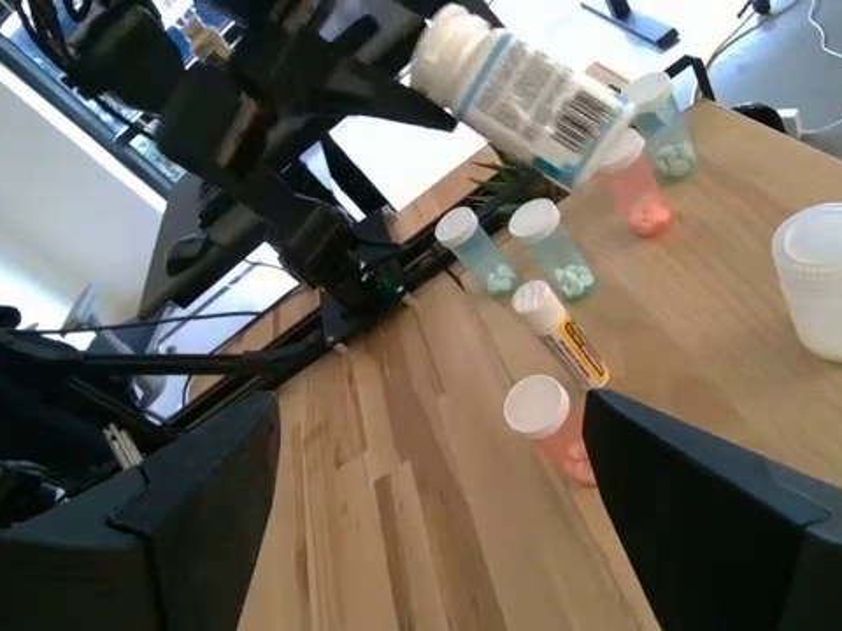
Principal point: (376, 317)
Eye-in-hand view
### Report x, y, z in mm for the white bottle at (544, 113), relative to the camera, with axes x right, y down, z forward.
(64, -83, 229)

